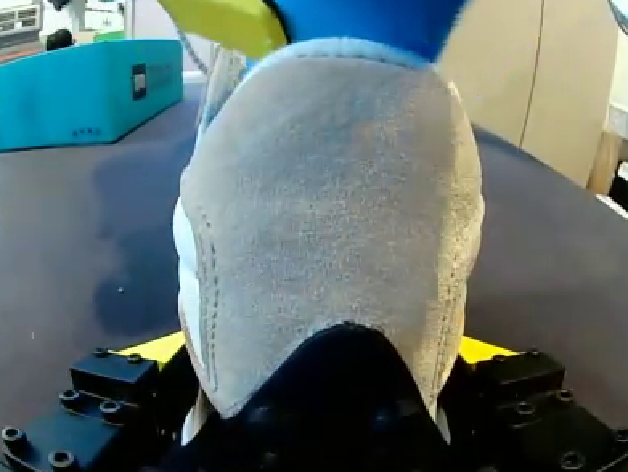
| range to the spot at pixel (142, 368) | 73 millimetres |
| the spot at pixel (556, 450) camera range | 43 millimetres |
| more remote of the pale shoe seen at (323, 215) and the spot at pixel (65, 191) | the spot at pixel (65, 191) |
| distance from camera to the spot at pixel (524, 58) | 1829 millimetres |
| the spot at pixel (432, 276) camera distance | 67 millimetres |
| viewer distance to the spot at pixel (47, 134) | 364 millimetres |
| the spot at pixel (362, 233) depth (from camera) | 63 millimetres |
